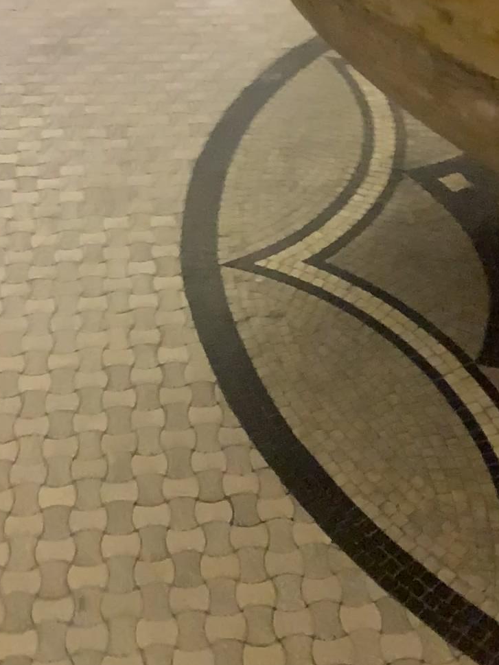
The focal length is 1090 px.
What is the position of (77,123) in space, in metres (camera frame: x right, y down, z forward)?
(-0.32, -0.39, 2.02)

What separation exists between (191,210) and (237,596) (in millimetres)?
734

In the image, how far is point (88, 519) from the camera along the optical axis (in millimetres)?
1391

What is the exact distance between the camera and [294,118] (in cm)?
206

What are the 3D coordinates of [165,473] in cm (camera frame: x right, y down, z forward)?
(-11, 18, 145)

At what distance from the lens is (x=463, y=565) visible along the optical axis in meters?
1.36

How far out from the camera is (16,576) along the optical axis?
1.33 m

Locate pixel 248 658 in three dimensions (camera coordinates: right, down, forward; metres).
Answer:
(0.00, 0.36, 1.27)

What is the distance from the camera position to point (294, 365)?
1.60 m

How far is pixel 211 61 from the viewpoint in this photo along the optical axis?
221 centimetres

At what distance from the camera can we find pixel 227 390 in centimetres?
156

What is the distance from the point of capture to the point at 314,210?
186cm

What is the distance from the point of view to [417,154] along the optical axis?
2.00 metres

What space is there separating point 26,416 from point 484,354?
67cm
